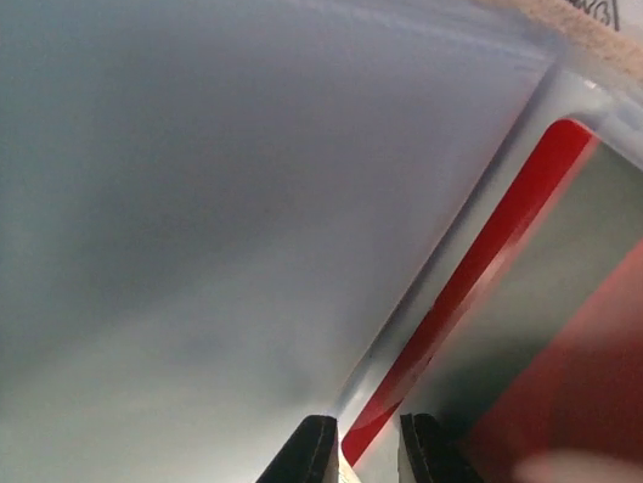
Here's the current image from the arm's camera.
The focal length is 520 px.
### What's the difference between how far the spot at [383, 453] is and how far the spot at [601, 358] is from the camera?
0.04 m

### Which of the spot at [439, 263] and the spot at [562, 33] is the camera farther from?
The spot at [439, 263]

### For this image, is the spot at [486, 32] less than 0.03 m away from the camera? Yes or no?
No

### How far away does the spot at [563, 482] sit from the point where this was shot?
0.08 m

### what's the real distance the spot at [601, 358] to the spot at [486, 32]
0.05 m

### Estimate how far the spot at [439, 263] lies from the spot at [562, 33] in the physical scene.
0.04 m

